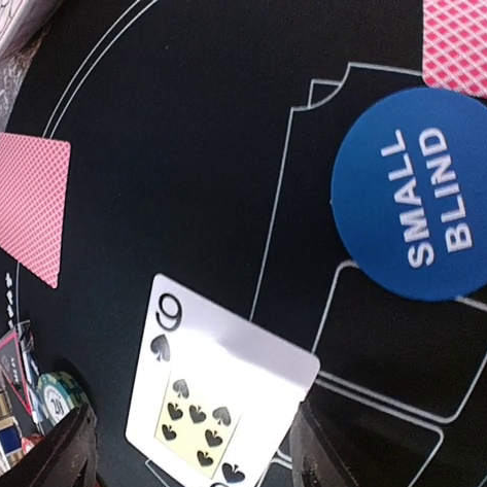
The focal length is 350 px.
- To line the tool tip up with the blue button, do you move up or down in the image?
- up
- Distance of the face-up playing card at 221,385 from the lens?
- 111 millimeters
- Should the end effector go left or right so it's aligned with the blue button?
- right
